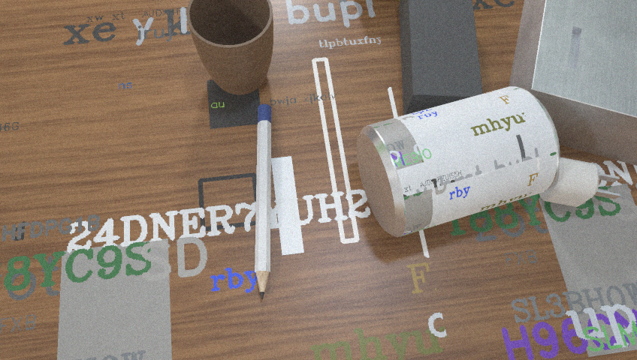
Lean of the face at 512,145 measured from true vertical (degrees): 68 degrees
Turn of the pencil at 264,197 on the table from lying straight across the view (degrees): 88 degrees
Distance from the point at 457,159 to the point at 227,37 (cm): 20.1 cm
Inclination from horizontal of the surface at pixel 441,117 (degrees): 29 degrees
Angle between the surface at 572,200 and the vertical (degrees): 0 degrees
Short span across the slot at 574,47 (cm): 0.6 cm
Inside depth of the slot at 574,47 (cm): 0.5 cm
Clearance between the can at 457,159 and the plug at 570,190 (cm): 0.8 cm
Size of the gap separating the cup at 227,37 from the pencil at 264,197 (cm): 1.4 cm
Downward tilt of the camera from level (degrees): 67 degrees
